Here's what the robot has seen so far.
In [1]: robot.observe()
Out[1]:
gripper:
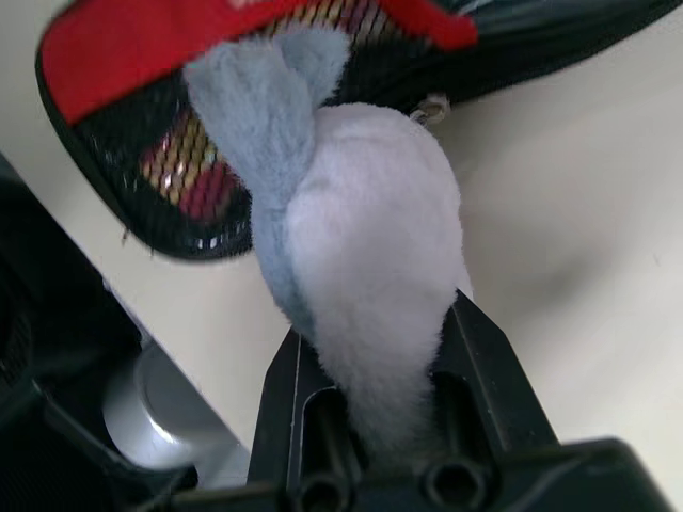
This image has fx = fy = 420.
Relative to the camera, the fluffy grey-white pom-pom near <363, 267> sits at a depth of 6.2 centimetres.
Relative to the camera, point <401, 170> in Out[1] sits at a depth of 6.6 centimetres.
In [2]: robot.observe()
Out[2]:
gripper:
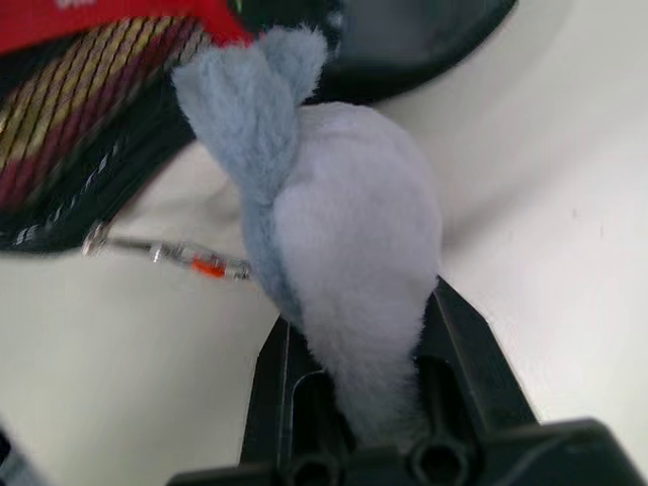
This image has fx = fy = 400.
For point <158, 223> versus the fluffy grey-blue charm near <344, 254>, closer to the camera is the fluffy grey-blue charm near <344, 254>.
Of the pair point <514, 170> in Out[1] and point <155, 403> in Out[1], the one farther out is point <155, 403> in Out[1].
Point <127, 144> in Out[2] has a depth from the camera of 15.5 centimetres.
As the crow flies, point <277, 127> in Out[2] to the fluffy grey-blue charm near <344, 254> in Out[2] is 2.2 centimetres.
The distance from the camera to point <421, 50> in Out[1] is 12.6 centimetres.
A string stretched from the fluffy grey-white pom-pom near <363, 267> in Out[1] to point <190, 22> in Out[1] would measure 11.9 centimetres.
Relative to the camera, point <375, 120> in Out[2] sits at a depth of 7.1 centimetres.
